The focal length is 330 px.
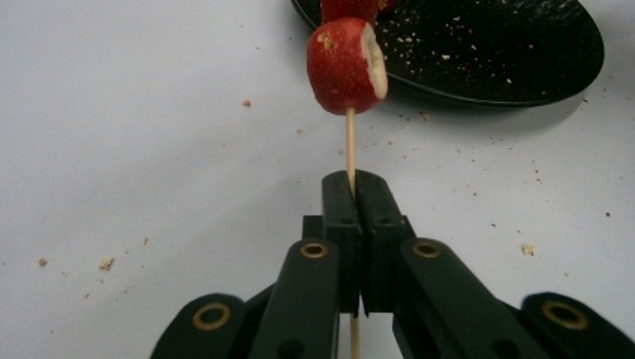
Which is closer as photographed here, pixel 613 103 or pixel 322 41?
pixel 322 41

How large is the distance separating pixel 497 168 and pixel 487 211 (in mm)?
29

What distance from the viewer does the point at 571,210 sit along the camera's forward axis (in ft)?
0.52

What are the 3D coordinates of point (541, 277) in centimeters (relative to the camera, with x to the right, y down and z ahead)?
(9.5, 4.2, 13.7)

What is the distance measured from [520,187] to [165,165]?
17.1 centimetres

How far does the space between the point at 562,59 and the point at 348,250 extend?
21.2cm

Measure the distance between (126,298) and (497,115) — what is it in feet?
0.67

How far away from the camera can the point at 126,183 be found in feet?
0.46

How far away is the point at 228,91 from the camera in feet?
0.57

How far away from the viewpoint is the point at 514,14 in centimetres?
23.5

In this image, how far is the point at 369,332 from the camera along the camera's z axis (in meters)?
0.11

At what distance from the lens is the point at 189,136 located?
156mm

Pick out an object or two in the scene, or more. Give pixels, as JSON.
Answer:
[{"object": "thin wooden skewer", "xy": [349, 147]}]

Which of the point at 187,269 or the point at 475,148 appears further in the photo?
the point at 475,148

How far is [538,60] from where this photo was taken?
0.20 metres

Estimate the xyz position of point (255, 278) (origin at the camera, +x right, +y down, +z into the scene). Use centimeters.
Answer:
(-2.4, 3.8, 12.3)

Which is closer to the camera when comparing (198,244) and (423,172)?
(198,244)

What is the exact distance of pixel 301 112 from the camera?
0.565ft
